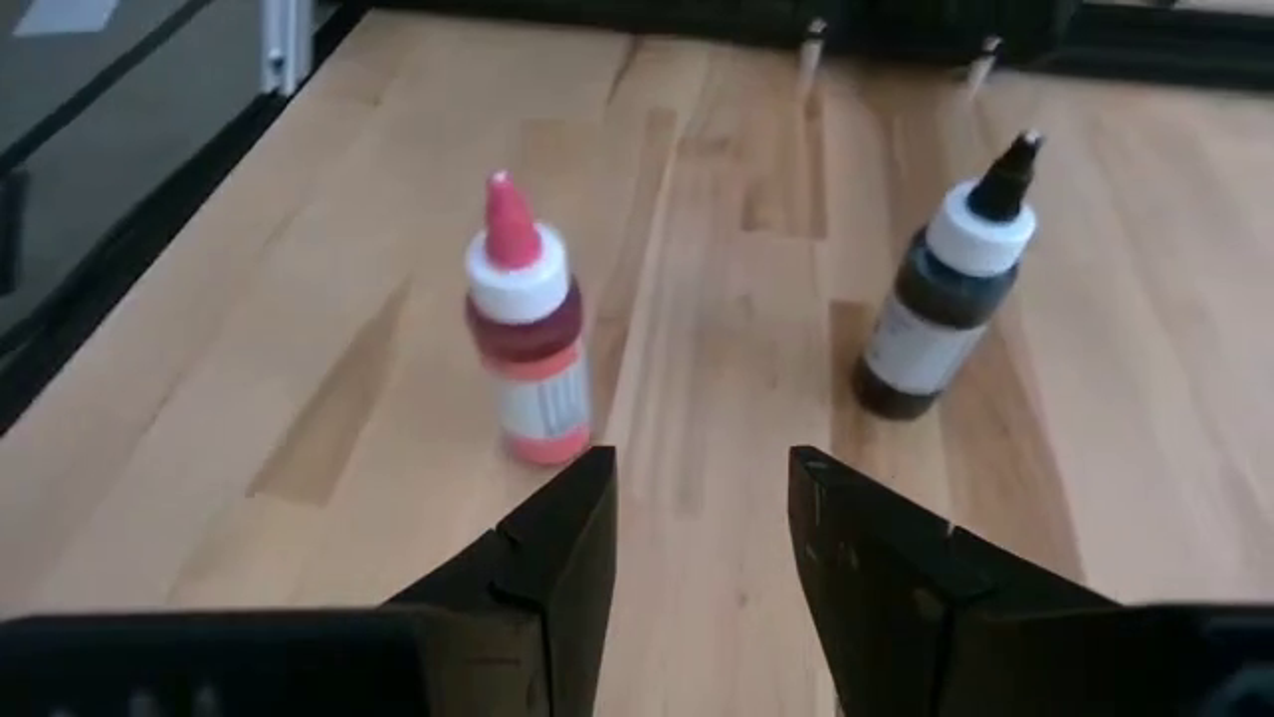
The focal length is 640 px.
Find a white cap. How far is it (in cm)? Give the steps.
Location: (976, 245)
Edges: (940, 211), (1022, 252)
Size in pixels = sqrt((1022 - 940)^2 + (252 - 211)^2) = 92 px
Actual size ≈ 2.6 cm
Depth = focal length * actual size / size in pixels = 640 * 2.6 / 92 = 18.1 cm
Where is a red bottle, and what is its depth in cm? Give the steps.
Location: (524, 305)
Edges: (474, 335), (580, 302)
Size in pixels = sqrt((580 - 474)^2 + (335 - 302)^2) = 111 px
Actual size ≈ 3.2 cm
Depth = focal length * actual size / size in pixels = 640 * 3.2 / 111 = 18.5 cm
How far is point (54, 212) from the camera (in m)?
1.525
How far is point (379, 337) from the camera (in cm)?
27.7
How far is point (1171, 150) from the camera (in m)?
0.370
